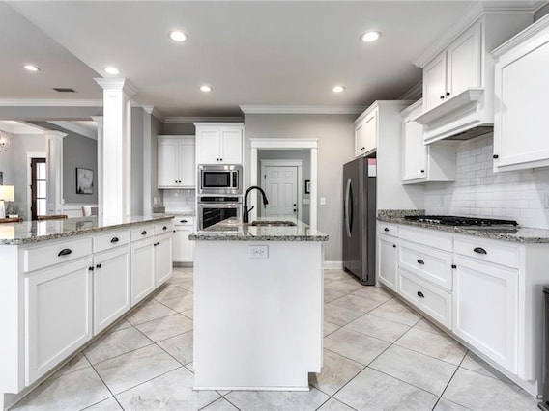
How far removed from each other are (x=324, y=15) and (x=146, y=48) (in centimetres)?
160

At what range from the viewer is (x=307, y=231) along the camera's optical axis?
175cm

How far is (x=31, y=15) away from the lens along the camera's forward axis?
2.10m

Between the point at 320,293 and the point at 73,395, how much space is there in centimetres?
144

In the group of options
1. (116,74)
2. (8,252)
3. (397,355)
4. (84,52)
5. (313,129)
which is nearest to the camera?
(8,252)

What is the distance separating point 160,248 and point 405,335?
2.51 m

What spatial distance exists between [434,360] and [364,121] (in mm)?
2957

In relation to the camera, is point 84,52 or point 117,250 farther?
point 84,52

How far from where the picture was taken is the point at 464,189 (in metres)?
2.90

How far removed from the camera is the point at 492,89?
2154 mm

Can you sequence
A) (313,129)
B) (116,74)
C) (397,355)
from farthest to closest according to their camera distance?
1. (313,129)
2. (116,74)
3. (397,355)

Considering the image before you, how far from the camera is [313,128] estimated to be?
4.41 meters

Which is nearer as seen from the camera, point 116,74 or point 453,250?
point 453,250

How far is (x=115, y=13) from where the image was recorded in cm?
208

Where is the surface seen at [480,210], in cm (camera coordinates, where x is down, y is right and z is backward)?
(5, 186, -268)

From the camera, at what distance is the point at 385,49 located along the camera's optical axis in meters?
2.70

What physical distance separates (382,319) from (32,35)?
4.03 metres

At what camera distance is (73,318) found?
5.68 ft

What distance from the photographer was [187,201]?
16.3 ft

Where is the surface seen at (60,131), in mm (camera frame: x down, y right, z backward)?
(-1622, -4700, -6077)

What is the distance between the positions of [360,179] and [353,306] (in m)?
1.57

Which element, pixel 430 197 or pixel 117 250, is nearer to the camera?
pixel 117 250

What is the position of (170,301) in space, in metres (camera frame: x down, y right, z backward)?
(1.02, -1.10, -2.98)
